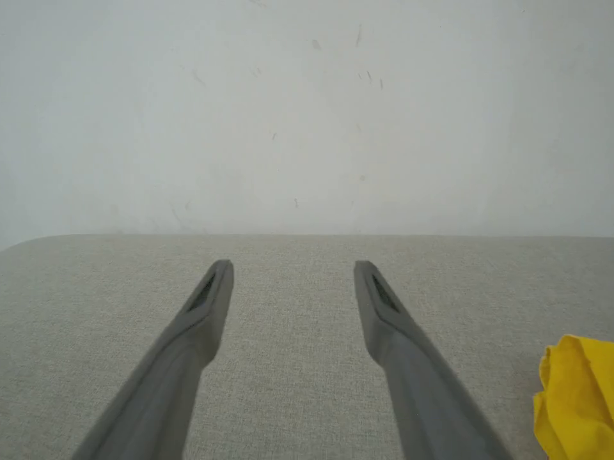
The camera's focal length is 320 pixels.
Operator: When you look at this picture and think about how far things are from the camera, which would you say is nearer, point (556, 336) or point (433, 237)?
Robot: Point (556, 336).
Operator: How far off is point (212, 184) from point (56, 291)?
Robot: 0.324 metres.
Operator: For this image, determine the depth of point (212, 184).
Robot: 0.621 metres.
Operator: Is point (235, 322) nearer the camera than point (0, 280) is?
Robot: Yes.
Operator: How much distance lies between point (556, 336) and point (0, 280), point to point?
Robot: 0.650 metres.
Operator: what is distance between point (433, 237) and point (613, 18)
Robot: 0.391 metres.
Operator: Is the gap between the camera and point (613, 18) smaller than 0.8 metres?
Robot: Yes.
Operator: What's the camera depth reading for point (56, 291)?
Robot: 0.370 metres.
